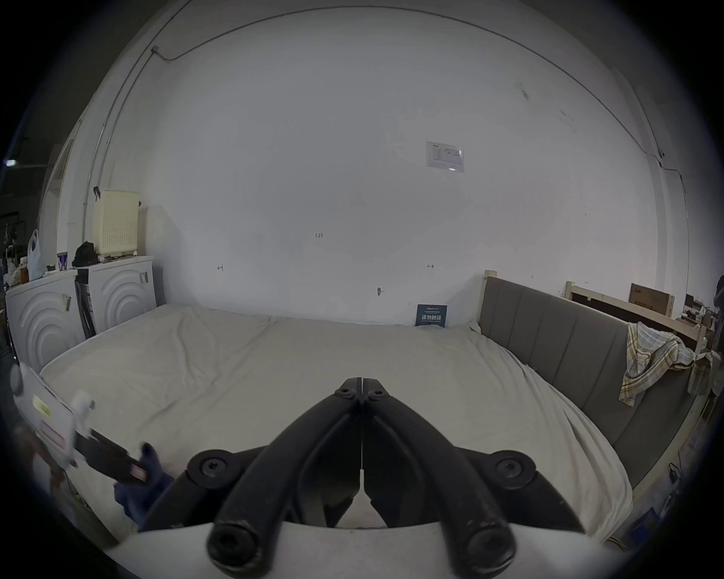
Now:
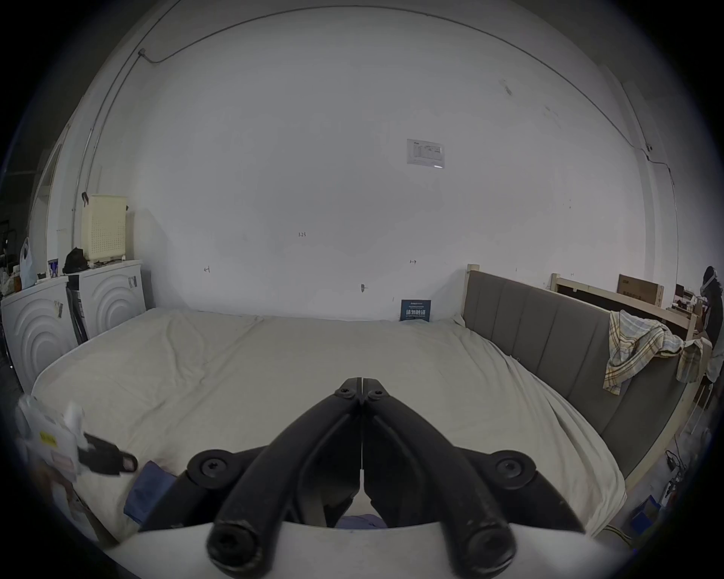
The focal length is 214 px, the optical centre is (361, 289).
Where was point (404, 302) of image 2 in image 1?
[420, 307]
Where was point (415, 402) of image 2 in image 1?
[434, 410]
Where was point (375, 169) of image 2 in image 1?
[394, 171]
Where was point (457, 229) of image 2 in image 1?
[476, 234]
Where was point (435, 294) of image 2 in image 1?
[451, 300]
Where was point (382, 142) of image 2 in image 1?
[401, 144]
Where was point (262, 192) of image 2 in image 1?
[279, 191]
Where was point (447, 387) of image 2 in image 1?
[465, 396]
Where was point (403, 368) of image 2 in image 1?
[421, 375]
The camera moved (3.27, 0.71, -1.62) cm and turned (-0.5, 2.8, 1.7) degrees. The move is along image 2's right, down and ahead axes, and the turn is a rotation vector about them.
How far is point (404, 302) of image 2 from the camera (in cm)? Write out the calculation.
In image 1: (420, 307)
Lens distortion: small
Corrected for the turn = (420, 307) rotated by (0.5, -2.8, -1.7) degrees = (409, 303)
Disparity in x = 409 − 404 = 5 px, too small to triangulate
Depth ≈ 120.4 cm
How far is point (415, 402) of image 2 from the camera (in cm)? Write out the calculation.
In image 1: (434, 410)
Lens distortion: too large to triangulate
Depth ≈ 51.5 cm
